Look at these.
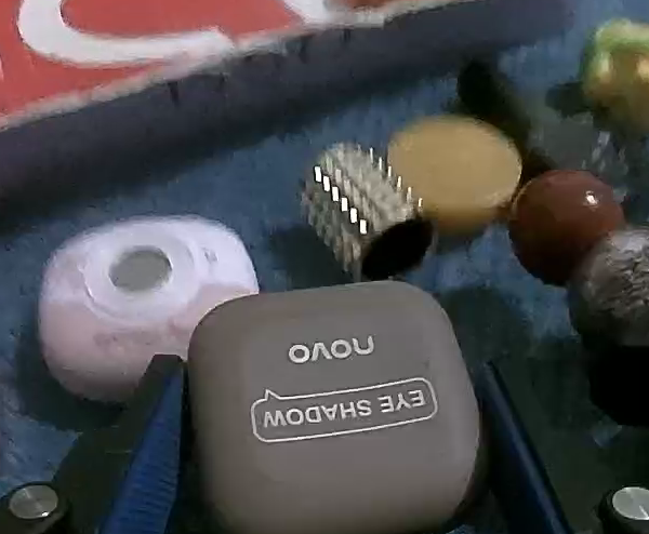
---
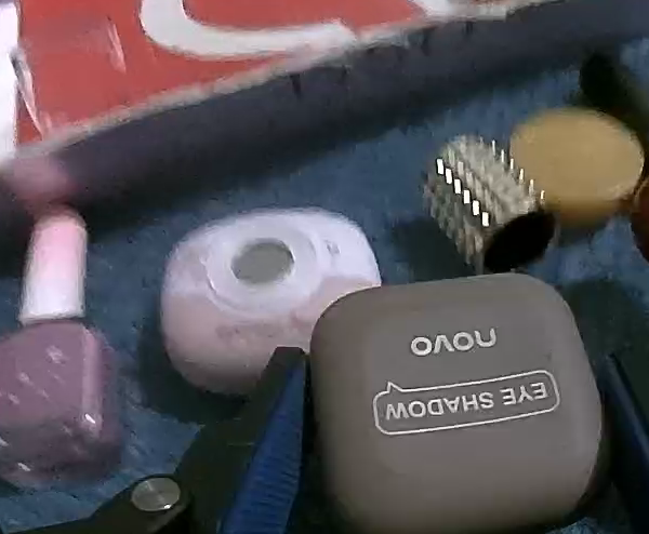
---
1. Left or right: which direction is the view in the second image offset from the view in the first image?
left
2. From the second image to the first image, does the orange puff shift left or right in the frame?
left
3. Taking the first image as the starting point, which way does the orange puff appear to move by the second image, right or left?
right
